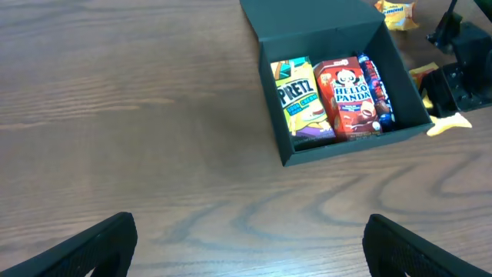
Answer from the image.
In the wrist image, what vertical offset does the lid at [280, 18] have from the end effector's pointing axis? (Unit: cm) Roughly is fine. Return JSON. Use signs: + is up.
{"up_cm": 7}
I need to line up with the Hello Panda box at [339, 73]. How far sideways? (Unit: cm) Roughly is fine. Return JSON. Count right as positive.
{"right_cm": 14}
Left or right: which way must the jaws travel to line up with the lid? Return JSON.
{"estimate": "right"}
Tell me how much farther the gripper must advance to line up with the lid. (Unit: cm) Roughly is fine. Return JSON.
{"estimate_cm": 38}
